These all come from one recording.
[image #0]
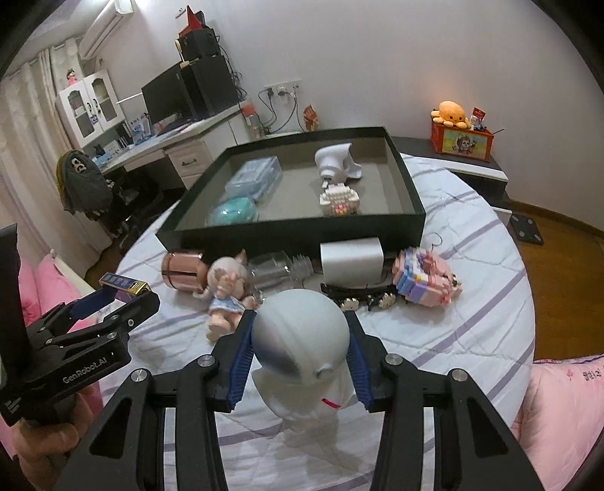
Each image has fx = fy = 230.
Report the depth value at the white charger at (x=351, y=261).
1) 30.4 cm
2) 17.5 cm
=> 2)
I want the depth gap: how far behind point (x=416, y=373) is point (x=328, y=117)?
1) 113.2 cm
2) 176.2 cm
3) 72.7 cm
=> 1)
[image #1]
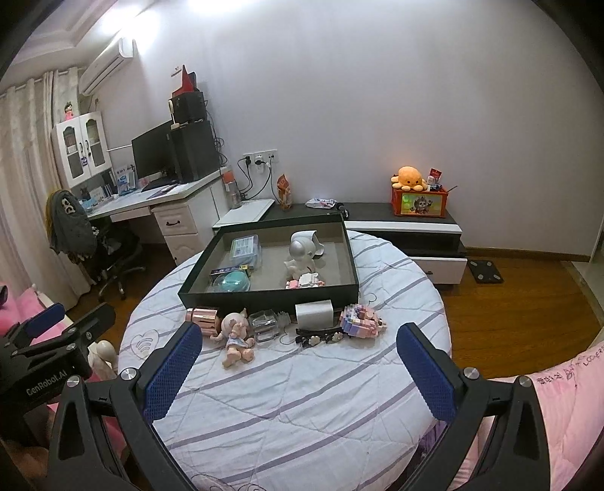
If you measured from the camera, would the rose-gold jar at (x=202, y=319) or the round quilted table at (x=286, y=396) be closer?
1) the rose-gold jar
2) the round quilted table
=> 2)
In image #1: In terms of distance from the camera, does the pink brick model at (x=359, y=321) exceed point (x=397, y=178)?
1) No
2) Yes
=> 1)
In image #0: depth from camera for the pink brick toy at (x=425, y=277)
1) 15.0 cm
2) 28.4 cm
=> 1)
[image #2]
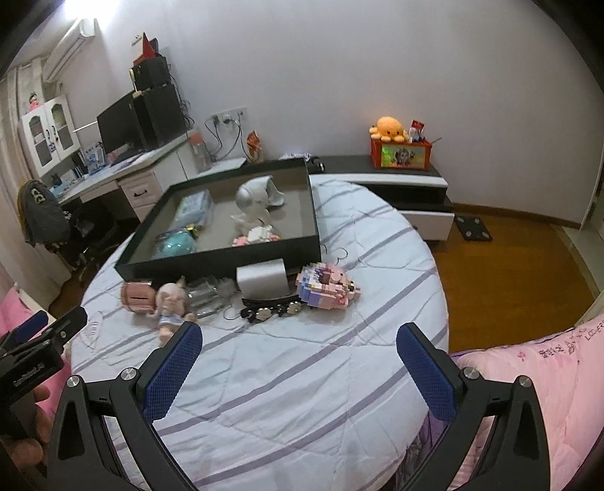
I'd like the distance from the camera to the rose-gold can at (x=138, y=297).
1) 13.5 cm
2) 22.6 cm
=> 2)
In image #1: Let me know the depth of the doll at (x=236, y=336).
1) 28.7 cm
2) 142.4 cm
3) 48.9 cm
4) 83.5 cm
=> 1)
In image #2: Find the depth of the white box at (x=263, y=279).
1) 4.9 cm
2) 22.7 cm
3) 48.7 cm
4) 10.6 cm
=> 2)
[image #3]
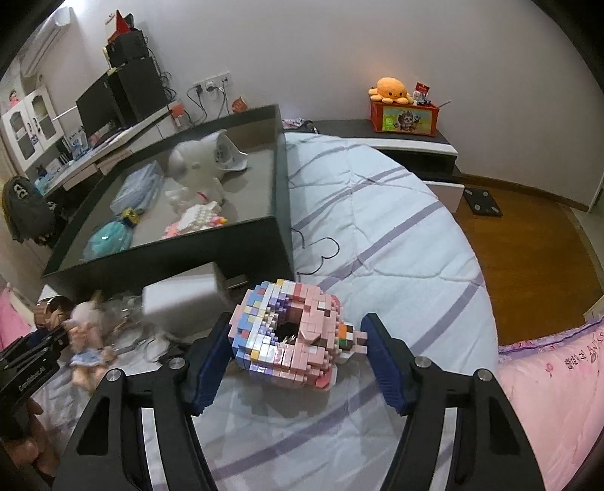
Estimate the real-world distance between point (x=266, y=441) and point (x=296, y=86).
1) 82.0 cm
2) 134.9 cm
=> 2)
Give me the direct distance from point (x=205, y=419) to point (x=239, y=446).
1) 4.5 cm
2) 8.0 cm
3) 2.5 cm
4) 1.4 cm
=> 3)
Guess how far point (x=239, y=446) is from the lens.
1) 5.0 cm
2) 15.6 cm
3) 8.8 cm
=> 3)
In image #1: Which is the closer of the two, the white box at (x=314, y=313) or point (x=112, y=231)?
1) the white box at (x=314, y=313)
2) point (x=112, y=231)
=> 1)
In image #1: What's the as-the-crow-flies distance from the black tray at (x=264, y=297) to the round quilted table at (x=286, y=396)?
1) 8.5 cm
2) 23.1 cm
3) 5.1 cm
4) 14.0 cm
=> 4)
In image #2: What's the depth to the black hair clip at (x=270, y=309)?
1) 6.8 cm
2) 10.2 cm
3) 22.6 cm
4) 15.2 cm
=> 3)
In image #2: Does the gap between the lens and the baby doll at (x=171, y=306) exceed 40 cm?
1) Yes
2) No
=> 2)
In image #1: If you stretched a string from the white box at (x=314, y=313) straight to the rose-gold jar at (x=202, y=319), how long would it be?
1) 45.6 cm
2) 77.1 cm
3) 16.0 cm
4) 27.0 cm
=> 3)
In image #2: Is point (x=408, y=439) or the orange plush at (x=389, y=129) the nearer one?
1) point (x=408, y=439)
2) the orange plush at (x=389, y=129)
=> 1)
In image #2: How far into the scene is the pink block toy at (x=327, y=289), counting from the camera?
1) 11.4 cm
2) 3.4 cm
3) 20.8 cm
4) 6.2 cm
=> 3)
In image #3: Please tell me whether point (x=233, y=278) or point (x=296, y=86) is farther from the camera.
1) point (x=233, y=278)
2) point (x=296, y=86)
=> 2)
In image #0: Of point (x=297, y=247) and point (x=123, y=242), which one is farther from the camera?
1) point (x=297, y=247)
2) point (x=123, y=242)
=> 2)
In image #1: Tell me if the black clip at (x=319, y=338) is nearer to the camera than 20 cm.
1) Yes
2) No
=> 2)
